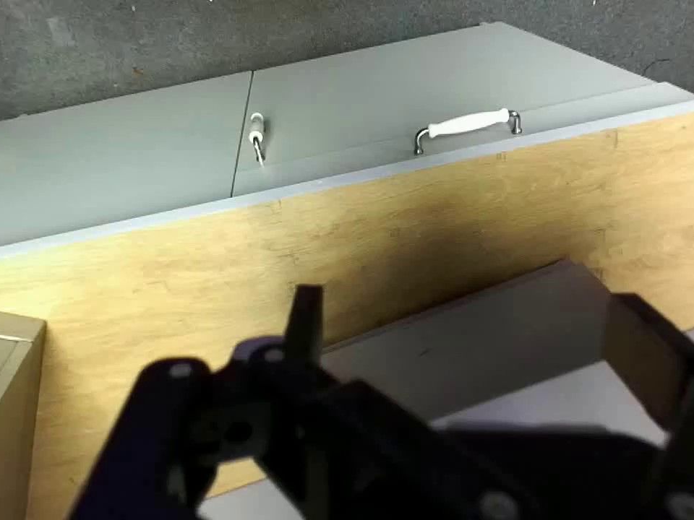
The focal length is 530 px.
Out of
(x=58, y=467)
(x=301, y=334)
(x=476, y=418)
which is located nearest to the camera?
(x=301, y=334)

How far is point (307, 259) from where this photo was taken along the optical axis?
677 mm

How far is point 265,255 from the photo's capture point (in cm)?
66.9

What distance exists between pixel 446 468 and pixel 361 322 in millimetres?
666

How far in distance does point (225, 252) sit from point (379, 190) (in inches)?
8.08

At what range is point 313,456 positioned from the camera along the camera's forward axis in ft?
0.320

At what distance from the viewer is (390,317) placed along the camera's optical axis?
738 millimetres

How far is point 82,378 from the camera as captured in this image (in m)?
0.746

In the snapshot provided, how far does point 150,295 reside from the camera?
68.4cm

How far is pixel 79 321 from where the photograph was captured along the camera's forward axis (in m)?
0.695

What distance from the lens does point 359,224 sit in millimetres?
658

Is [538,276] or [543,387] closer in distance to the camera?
[543,387]

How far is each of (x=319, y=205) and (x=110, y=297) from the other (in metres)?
0.293

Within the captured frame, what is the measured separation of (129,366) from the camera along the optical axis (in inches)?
29.28

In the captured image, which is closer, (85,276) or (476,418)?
(476,418)

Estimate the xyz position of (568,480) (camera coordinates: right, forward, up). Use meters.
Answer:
(0.035, 0.083, -0.035)

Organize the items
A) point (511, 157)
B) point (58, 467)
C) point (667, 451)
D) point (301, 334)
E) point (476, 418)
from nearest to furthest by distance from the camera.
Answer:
point (667, 451) < point (301, 334) < point (476, 418) < point (511, 157) < point (58, 467)

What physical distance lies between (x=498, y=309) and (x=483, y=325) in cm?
3.3

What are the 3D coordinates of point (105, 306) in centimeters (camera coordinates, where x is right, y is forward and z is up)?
(-31.1, 68.7, -6.0)

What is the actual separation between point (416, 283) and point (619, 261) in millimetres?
286

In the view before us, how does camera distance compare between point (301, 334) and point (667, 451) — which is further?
point (301, 334)

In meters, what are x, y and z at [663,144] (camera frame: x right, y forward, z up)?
(0.386, 0.643, 0.142)

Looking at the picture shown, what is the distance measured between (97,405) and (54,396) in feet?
0.192
